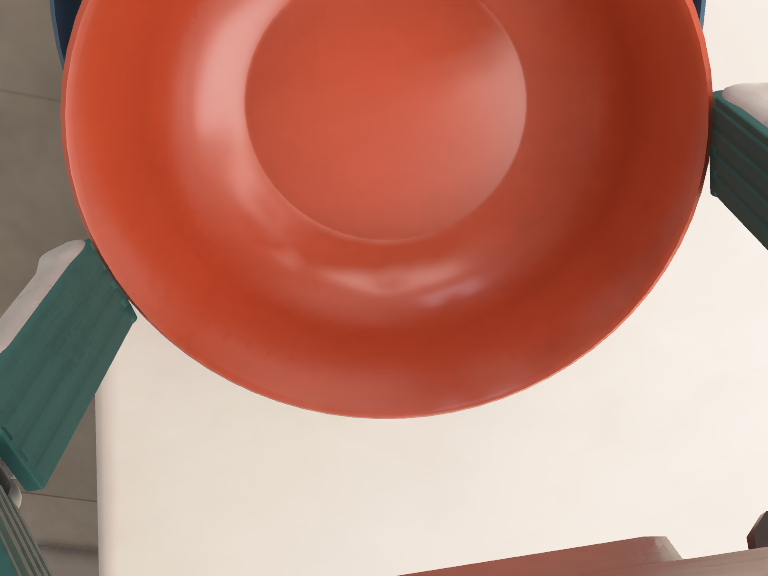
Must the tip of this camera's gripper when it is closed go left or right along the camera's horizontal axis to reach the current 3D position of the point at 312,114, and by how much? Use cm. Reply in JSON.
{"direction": "left", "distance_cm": 2.3}

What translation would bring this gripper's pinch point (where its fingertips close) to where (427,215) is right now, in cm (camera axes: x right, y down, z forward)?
(1.0, -0.4, 4.5)

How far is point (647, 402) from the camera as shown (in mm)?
324

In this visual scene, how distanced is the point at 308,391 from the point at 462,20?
0.347ft

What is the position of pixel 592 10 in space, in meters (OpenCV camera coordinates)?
(0.049, -0.065, 0.173)

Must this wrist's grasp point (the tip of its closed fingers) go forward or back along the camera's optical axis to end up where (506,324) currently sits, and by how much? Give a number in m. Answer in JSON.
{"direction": "forward", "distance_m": 0.036}

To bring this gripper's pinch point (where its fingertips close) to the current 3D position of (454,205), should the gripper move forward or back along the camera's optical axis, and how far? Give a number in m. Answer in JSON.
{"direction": "forward", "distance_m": 0.043}

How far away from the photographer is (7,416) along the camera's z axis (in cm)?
13.3

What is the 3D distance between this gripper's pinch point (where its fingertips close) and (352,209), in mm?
46

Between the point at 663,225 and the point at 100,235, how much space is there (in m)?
0.133

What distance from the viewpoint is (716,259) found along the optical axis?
285 millimetres

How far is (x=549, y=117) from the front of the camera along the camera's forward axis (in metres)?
0.197

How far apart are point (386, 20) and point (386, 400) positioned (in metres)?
0.101

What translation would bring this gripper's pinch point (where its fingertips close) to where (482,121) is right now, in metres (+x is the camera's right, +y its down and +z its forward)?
(0.024, -0.029, 0.029)

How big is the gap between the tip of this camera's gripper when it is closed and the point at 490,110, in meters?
0.049

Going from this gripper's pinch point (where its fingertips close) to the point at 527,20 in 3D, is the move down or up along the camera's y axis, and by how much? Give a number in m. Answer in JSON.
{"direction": "up", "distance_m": 0.050}

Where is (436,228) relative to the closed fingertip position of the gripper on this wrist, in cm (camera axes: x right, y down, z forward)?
(1.3, -0.1, 4.7)

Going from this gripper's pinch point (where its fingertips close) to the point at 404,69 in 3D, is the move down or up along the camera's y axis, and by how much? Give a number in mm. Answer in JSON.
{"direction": "up", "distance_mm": 41}

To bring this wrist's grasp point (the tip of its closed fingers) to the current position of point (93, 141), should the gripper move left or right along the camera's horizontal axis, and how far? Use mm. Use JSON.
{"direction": "left", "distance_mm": 68}

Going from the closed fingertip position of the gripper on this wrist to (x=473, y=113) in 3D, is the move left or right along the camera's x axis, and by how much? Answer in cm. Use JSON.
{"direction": "right", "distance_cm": 2.1}
